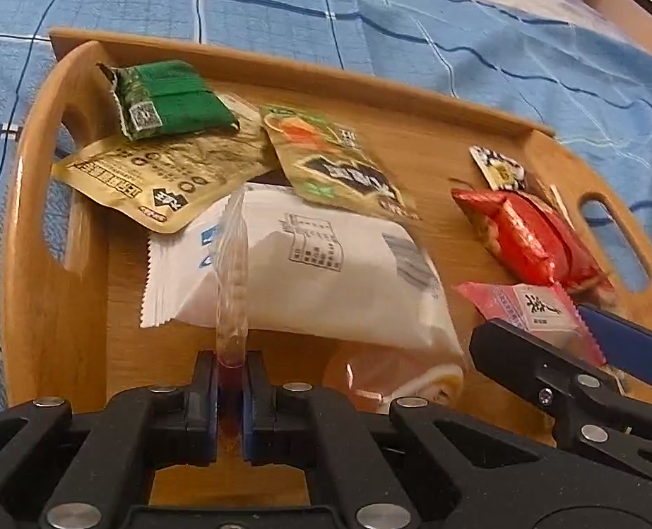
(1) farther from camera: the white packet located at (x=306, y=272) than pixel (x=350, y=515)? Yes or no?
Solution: Yes
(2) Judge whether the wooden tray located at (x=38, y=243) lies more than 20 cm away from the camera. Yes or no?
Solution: No
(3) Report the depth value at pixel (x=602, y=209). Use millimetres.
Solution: 348 mm
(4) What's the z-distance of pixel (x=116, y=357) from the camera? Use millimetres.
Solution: 161 mm
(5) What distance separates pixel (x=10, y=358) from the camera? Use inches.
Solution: 4.8 in
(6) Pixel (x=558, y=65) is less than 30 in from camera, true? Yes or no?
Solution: Yes
